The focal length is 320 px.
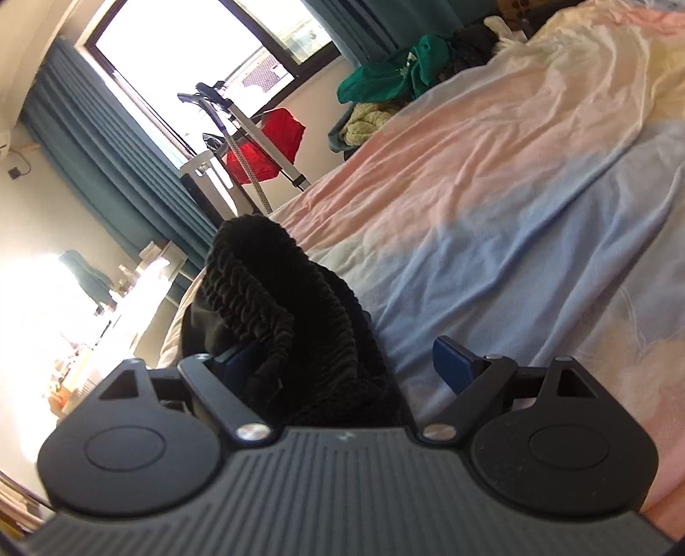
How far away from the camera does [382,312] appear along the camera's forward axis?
0.921 feet

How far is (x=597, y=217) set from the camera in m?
0.19

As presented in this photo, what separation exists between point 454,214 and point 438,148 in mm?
160

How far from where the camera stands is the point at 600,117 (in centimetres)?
25.1

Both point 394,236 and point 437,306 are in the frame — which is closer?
point 437,306

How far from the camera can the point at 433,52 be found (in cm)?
101.8

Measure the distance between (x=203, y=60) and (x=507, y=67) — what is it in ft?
6.00

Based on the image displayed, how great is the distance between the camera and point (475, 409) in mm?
65

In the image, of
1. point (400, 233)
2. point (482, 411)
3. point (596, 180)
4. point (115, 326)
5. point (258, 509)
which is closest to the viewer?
point (258, 509)

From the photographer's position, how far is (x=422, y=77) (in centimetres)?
109.9

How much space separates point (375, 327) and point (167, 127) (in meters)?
2.09

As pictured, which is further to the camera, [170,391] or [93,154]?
[93,154]

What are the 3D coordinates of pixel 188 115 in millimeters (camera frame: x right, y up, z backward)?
(-1036, 970, -1711)

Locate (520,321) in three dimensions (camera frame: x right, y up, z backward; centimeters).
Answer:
(10.9, -3.6, -18.2)

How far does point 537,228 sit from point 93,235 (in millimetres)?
2351

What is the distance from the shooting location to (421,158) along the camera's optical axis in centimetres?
43.1

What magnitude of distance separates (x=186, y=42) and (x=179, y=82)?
0.883 feet

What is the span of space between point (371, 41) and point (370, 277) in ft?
4.91

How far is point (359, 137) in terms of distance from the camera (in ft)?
4.30

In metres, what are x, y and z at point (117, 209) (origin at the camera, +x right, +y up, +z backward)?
(-1.534, 0.376, -1.692)

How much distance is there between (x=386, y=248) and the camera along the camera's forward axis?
0.35m

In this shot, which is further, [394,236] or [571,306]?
[394,236]

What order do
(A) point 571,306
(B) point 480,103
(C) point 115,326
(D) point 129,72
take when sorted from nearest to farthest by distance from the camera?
(A) point 571,306, (B) point 480,103, (C) point 115,326, (D) point 129,72
